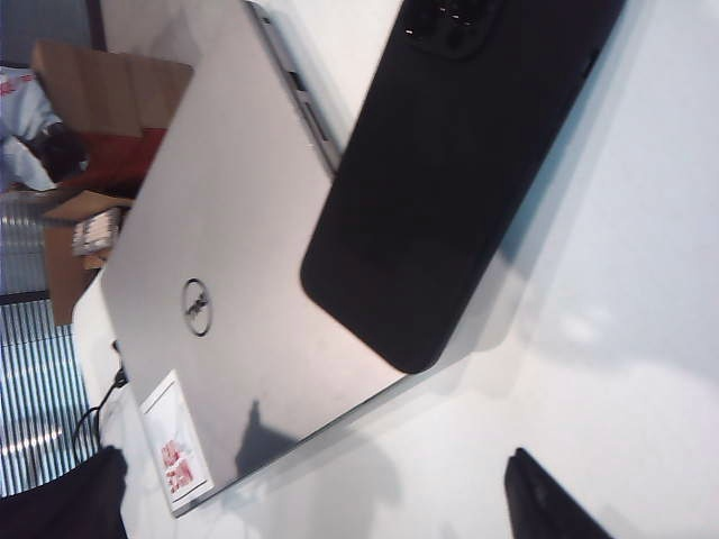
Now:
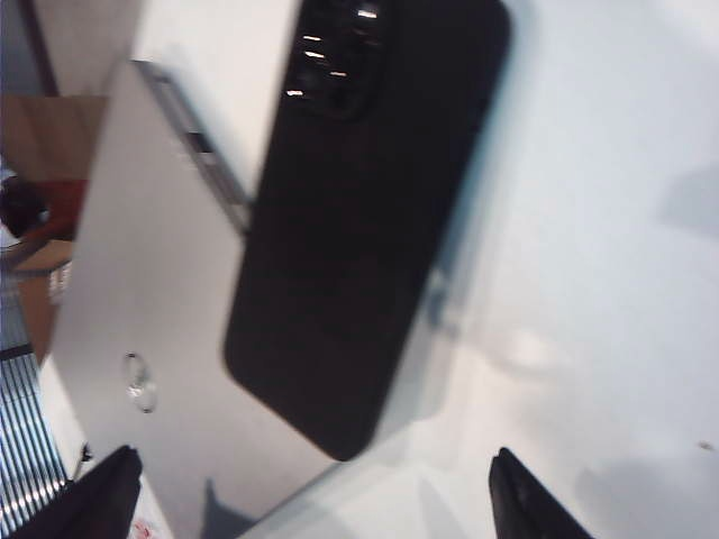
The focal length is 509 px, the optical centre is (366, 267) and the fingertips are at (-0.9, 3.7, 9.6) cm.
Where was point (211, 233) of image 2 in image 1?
[300, 168]
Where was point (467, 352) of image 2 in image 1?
[533, 296]
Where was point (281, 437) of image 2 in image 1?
[342, 358]
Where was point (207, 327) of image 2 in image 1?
[280, 254]
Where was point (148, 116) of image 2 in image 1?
[252, 52]
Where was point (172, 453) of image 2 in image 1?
[219, 375]
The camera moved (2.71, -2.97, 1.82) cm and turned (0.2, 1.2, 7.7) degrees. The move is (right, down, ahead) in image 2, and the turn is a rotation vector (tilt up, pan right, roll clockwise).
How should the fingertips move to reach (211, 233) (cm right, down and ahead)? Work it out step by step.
Match in image 1: (300, 168)
Lens distortion: small
Without the rotation = (300, 168) rotated by (-0.2, -1.2, -7.7) degrees = (277, 180)
Shift in x = 277 − 211 = 66 px
Pixels from centre = 277 − 366 = -89 px
Depth = (focal length × move right − pixels from centre × move ahead) ÷ shift = (509 × 2.71 − (-89) × 1.82) ÷ 66 = (1379.39 − (-161.98)) ÷ 66 = 1541.37 ÷ 66 = 23.4 cm
Right of the camera = (x − centre x) × depth ÷ focal length = (211 − 366) × 23.4 ÷ 509 = -7.1 cm
Down from the camera = (y − centre y) × depth ÷ focal length = (233 − 267) × 23.4 ÷ 509 = -1.6 cm
Offset = (right, down, depth) − fingertips = (-7.1, -1.6, 23.4) − (-0.9, 3.7, 9.6) = (-6.2, -5.3, 13.8) cm
Between the fingers? no
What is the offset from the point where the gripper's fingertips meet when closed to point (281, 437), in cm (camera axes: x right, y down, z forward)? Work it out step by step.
Match in image 1: (342, 358)
Lens distortion: small
Without the rotation = (342, 358) rotated by (-0.2, -1.2, -7.7) degrees = (344, 363)
Shift in y = 363 − 437 = -74 px
Pixels from centre = 363 − 267 = 96 px
Depth = (focal length × move down − pixels from centre × move ahead) ÷ shift = (509 × (-2.97) − 96 × 1.82) ÷ (-74) = (-1511.73 − 174.72) ÷ (-74) = -1686.45 ÷ (-74) = 22.8 cm
Right of the camera = (x − centre x) × depth ÷ focal length = (281 − 366) × 22.8 ÷ 509 = -3.8 cm
Down from the camera = (y − centre y) × depth ÷ focal length = (437 − 267) × 22.8 ÷ 509 = 7.6 cm
Offset = (right, down, depth) − fingertips = (-3.8, 7.6, 22.8) − (-0.9, 3.7, 9.6) = (-2.9, 3.9, 13.2) cm
Between the fingers? no
